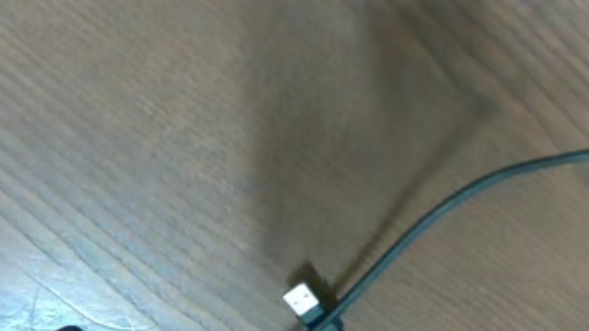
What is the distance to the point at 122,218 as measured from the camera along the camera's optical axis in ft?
0.888

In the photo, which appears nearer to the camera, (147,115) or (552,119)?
(147,115)

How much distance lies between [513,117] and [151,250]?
0.198m

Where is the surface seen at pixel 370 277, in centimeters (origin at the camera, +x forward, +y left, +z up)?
(28.1, -3.8, -5.5)

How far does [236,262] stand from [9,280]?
9.5 centimetres

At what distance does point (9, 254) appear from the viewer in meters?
0.263

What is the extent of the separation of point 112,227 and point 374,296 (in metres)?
0.126

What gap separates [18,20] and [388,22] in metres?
0.176

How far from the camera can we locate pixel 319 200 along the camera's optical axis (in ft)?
0.930

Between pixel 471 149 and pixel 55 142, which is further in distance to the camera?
pixel 471 149

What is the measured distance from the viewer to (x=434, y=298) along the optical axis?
0.285m

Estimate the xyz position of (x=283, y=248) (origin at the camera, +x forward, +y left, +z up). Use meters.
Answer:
(0.278, 0.004, -0.040)

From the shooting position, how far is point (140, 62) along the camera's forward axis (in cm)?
28.0

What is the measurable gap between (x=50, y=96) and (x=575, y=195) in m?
0.271

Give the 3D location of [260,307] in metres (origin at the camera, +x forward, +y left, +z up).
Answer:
(0.274, 0.015, -0.066)

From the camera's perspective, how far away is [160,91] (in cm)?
27.9

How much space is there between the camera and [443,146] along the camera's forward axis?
0.970ft

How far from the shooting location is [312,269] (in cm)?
27.9

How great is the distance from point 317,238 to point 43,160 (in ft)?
0.421

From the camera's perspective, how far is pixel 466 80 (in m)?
0.302

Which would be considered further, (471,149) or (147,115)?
(471,149)
